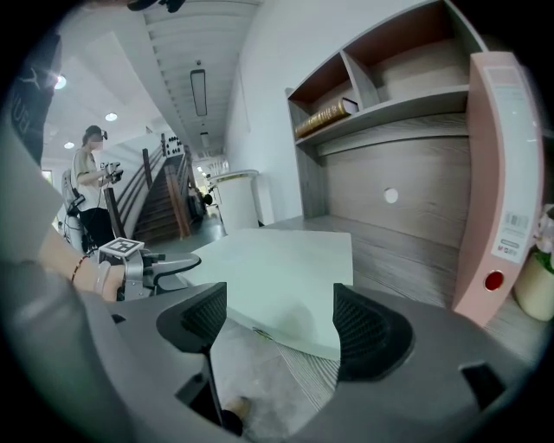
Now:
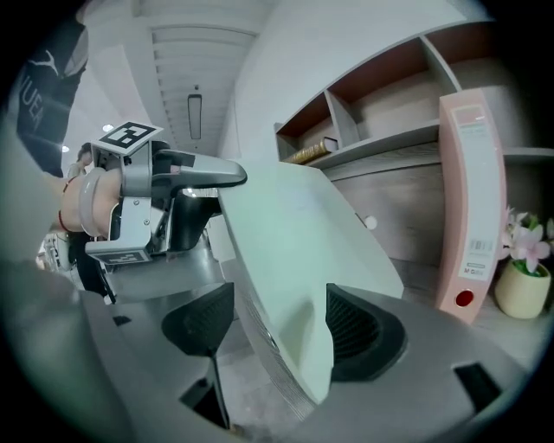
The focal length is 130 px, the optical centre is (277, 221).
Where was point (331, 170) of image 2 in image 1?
[350, 136]
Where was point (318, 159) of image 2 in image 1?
[337, 122]
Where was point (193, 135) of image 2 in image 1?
[199, 112]
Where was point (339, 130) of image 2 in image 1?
[359, 91]
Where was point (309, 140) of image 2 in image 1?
[325, 104]
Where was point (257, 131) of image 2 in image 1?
[266, 101]
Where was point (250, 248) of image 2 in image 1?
moved
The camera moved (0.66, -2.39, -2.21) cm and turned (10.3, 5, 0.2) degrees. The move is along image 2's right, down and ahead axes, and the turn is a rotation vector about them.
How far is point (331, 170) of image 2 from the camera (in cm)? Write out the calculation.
Same point in image 1: (350, 136)
Lens distortion: too large to triangulate
Estimated depth ≈ 47.1 cm
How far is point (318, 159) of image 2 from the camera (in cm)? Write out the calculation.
Same point in image 1: (337, 122)
Lens distortion: too large to triangulate
Estimated depth ≈ 37.4 cm
